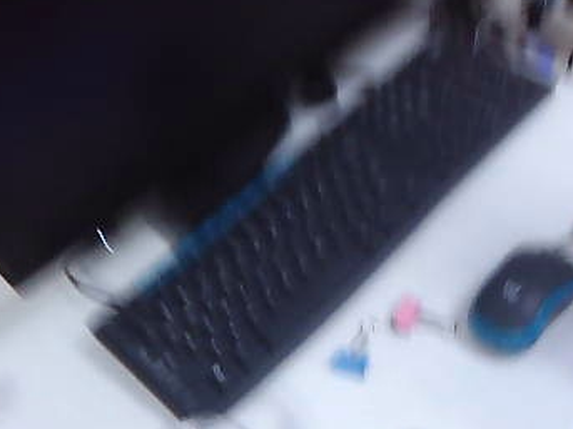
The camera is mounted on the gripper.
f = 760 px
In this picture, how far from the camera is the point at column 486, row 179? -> Estimated at 0.641 m.
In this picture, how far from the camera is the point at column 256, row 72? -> Estimated at 0.634 m.
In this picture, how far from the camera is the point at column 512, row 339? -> Estimated at 0.508 m.
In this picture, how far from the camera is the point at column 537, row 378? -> Estimated at 0.507 m.
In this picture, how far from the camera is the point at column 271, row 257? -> Estimated at 0.610 m.
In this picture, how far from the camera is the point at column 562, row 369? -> Estimated at 0.506 m.
